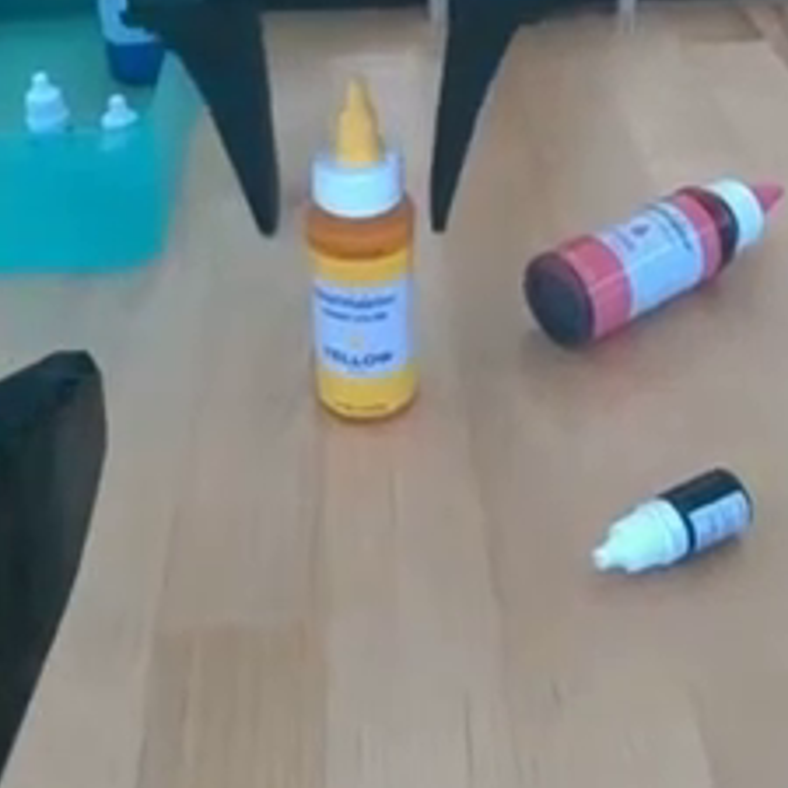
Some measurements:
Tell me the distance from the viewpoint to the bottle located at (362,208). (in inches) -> 13.1 in
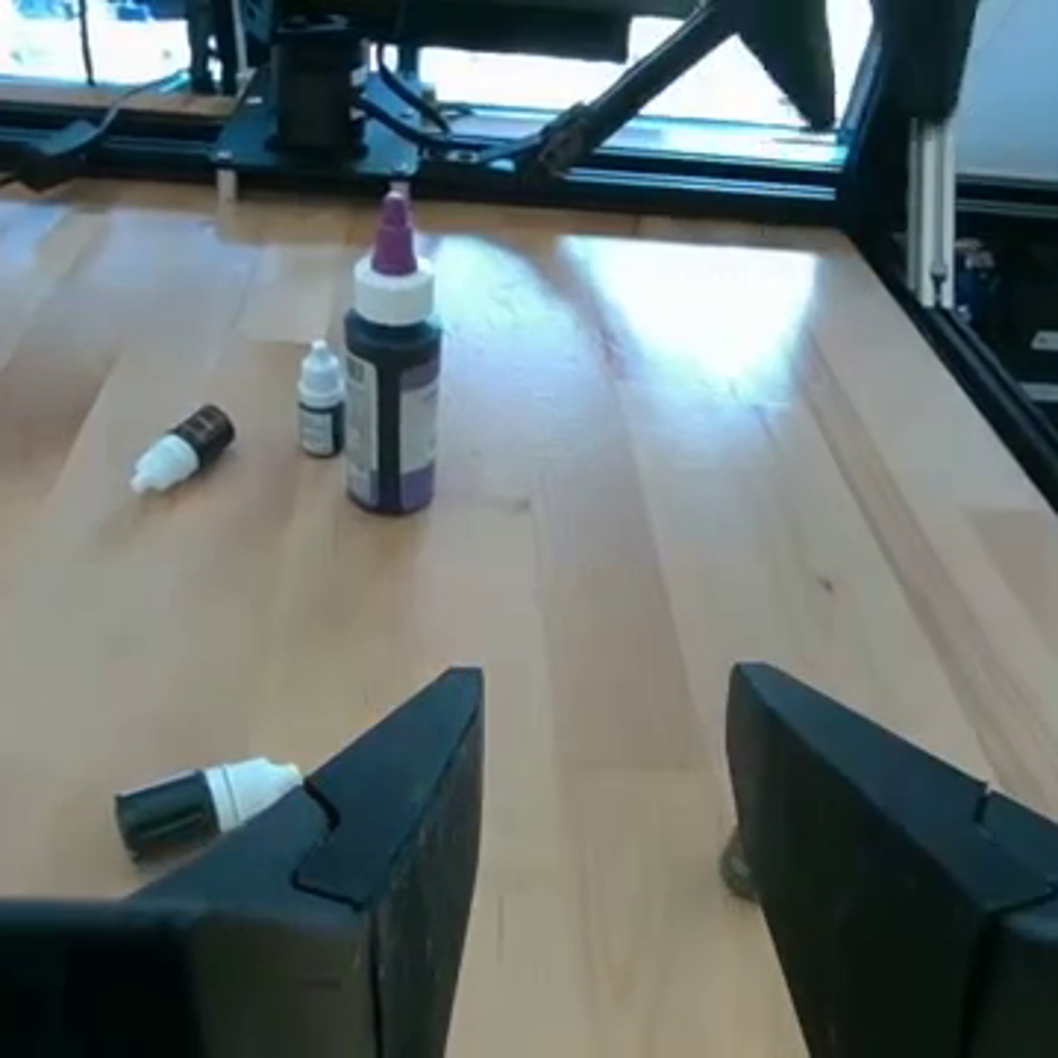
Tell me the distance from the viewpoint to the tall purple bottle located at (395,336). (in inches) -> 12.7 in
